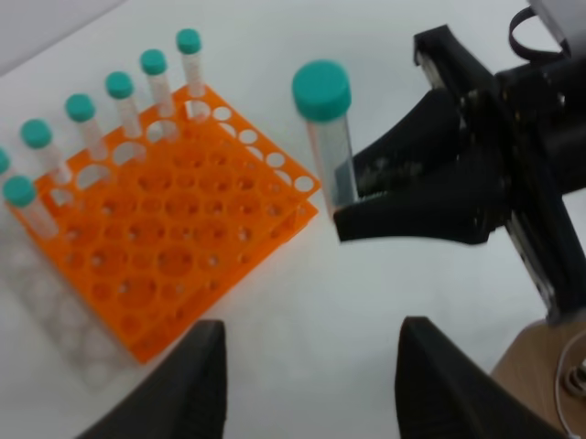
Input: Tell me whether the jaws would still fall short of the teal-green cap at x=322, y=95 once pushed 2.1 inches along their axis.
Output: yes
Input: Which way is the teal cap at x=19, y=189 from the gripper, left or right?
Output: left
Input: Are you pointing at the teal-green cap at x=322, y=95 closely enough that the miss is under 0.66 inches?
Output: no
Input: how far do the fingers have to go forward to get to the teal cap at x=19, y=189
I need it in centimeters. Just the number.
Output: 24.6
